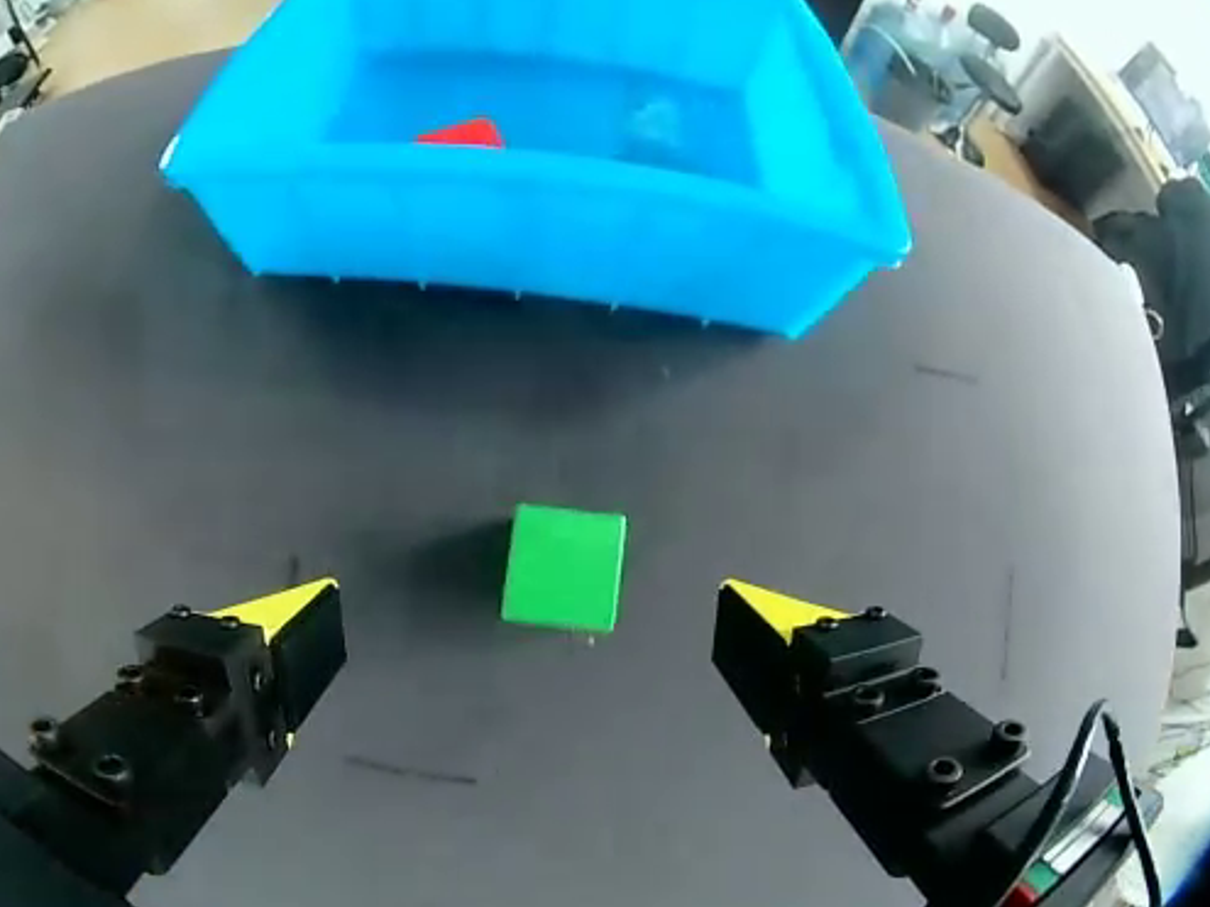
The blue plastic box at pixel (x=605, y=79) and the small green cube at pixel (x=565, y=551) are 22.4 cm apart.
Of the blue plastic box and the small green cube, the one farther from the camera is the blue plastic box.
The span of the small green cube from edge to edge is 2.8 cm.
